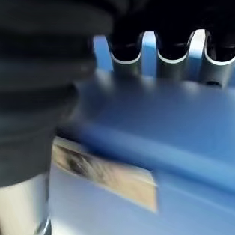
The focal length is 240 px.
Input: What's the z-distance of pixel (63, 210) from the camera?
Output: About 4.9 inches.
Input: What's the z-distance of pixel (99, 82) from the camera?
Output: About 4.7 inches.
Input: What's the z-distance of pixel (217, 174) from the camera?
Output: About 2.9 inches.
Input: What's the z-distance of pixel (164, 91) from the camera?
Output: About 4.4 inches.
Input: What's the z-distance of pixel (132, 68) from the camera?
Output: About 5.0 inches.
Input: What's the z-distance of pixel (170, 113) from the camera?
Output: About 3.9 inches.
